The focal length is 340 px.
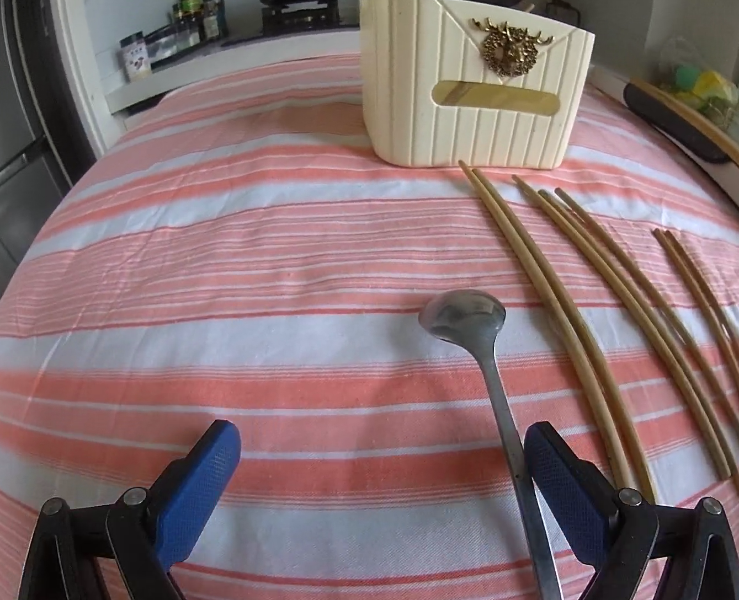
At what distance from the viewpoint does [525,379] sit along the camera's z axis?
0.416ft

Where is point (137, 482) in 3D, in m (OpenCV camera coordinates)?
(-0.096, 0.072, 0.100)

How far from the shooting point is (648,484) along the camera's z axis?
3.48 inches

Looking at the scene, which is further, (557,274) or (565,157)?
(565,157)

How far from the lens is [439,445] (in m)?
0.113

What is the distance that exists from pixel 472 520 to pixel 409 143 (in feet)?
0.719

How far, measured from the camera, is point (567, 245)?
0.178 metres

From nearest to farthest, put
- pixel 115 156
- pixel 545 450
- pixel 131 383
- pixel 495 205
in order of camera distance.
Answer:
pixel 545 450 → pixel 131 383 → pixel 495 205 → pixel 115 156

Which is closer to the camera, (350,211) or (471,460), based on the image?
(471,460)

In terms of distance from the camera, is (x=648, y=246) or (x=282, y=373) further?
(x=648, y=246)

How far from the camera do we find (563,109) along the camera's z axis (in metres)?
0.193

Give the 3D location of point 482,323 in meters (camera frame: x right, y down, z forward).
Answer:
(0.045, 0.009, 0.132)

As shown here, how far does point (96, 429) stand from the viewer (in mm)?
112

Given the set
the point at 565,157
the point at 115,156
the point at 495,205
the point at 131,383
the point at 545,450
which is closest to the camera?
the point at 545,450

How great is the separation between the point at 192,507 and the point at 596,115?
0.572 m

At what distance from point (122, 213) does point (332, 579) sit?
0.283 meters

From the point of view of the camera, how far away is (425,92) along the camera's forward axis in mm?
186

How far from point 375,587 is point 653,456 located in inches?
5.00

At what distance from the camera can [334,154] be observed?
0.243 metres

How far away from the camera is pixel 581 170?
0.787ft

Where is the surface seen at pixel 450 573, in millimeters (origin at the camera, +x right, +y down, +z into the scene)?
(26, 89, 83)

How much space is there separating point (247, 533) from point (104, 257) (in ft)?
0.677

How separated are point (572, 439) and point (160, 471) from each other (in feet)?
0.538
